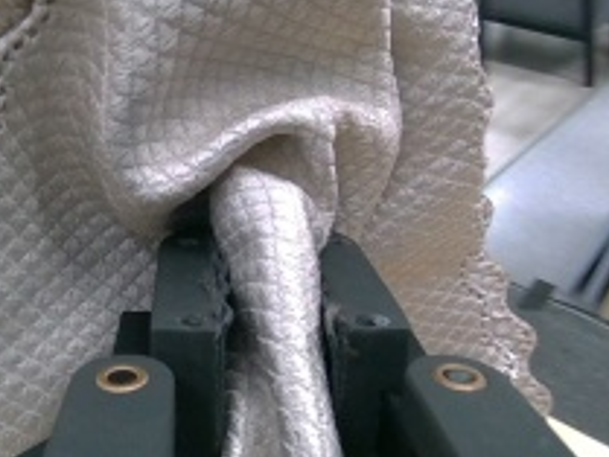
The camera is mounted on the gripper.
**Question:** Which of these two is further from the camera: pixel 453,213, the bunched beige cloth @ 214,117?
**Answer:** Pixel 453,213.

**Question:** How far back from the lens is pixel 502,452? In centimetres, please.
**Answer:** 6 cm.

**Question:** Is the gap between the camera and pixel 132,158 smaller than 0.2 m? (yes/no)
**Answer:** Yes.

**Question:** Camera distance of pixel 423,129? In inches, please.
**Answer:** 4 in.

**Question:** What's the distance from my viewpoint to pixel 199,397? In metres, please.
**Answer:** 0.07 m.

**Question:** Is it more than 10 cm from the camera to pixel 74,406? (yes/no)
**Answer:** No.

